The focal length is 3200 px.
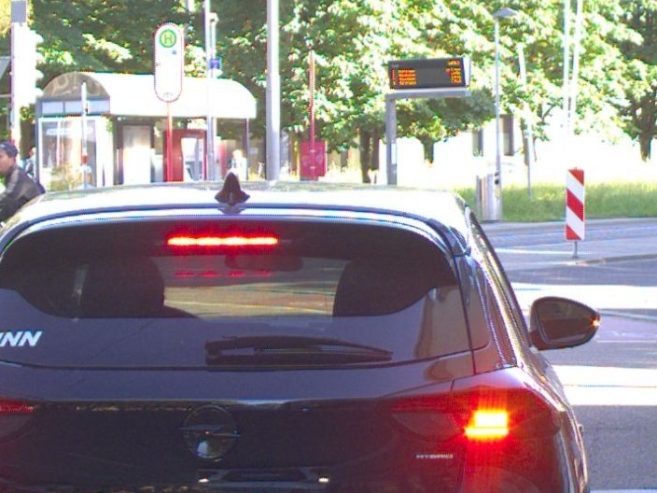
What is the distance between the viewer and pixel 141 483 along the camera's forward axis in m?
7.12

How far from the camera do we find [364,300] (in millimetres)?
7331

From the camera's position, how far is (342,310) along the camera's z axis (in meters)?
7.30

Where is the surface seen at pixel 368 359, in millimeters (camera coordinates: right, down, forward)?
(88, 249, 7043)

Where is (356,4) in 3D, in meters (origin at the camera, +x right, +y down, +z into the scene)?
(0.65, -5.73, 76.04)

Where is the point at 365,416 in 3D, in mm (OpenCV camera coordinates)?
(81, 367, 6948)

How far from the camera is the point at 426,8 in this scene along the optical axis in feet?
254

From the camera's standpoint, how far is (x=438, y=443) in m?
6.99

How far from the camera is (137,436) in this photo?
698 cm

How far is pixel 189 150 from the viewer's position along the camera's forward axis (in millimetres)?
63501

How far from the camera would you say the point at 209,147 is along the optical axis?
209 ft

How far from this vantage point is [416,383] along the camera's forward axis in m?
7.05
